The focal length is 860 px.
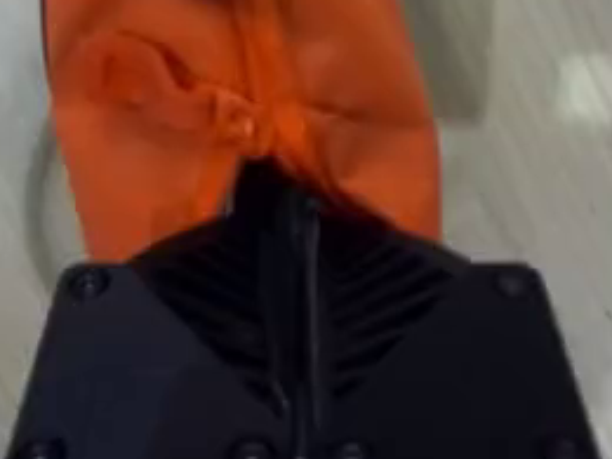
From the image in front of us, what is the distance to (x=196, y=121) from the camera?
19.5cm

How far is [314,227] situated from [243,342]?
0.111 feet

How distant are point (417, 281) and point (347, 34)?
57mm

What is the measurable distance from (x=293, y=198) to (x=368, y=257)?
0.072 ft

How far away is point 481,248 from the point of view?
27.6cm

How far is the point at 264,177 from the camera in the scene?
0.191 metres

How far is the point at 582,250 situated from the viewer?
27.4 cm

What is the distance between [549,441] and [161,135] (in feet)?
0.365

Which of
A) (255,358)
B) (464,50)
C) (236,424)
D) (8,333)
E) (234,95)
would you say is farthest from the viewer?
(8,333)

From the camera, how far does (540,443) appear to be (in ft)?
0.437

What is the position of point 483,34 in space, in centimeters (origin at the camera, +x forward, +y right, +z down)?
(25.6, 5.4, -5.9)

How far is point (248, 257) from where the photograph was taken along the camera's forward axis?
177mm

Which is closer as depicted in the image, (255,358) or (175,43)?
(255,358)

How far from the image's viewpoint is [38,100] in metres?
0.273

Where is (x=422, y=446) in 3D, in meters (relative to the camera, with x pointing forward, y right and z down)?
(0.133, 0.017, 0.032)

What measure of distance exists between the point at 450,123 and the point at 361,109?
82mm

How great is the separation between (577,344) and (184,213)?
149 mm

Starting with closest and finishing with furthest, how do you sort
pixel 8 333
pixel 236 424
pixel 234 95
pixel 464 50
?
pixel 236 424
pixel 234 95
pixel 464 50
pixel 8 333

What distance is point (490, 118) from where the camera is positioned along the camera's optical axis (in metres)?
0.264

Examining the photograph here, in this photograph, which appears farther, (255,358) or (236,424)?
(255,358)

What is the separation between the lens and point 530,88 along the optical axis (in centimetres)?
26.0

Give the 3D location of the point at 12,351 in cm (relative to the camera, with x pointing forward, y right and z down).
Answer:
(30.1, -10.1, 4.2)

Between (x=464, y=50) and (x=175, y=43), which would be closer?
(x=175, y=43)
